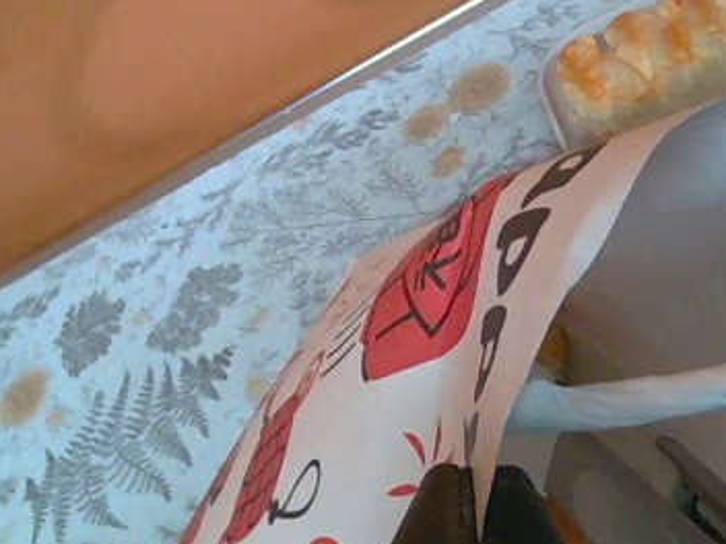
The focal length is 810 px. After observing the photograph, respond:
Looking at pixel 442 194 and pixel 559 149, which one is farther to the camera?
pixel 442 194

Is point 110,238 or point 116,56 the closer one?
point 116,56

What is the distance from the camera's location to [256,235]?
521mm

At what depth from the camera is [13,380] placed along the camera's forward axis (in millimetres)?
575

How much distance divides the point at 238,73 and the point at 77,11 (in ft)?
0.36

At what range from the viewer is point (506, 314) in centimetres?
12.2

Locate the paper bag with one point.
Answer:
[357,417]

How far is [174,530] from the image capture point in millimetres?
438

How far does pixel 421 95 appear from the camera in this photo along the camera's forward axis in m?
0.51

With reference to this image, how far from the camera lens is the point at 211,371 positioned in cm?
48.3

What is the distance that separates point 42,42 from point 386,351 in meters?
0.47

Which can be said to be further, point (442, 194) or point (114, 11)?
point (114, 11)

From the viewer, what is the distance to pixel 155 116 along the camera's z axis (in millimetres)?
597

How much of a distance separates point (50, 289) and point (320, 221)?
22.9 centimetres

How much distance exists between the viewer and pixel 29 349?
583 mm

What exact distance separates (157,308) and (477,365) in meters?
0.44

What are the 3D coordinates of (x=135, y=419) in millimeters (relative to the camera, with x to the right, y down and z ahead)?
(-132, 86, 494)

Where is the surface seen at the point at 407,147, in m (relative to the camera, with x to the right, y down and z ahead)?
(0.028, -0.076, 0.490)
